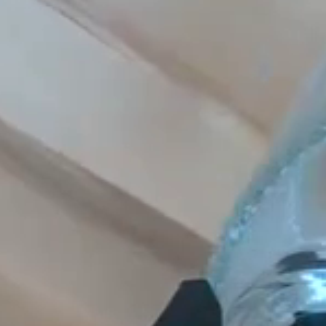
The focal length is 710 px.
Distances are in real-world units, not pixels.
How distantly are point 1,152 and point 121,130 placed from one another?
0.039 meters

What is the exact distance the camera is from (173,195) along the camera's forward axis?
8.58 inches

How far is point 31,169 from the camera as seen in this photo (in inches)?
8.76

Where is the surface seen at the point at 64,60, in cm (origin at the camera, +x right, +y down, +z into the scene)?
(-2.9, -3.1, 21.5)

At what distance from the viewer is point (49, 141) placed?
0.220 meters

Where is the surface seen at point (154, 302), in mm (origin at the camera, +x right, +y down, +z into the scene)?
(-3, 45, 225)

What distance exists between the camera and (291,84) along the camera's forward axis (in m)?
0.207

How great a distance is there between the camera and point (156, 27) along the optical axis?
210mm

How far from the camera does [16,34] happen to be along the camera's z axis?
0.216 metres

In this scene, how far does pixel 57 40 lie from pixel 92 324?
0.091 m

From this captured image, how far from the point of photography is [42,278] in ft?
0.750

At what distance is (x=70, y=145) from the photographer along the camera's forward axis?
220mm

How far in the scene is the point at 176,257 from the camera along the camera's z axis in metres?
0.221

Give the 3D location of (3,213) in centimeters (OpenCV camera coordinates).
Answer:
(-5.1, 1.6, 22.6)

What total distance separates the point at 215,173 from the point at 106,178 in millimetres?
34

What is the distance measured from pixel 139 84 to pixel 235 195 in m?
0.044
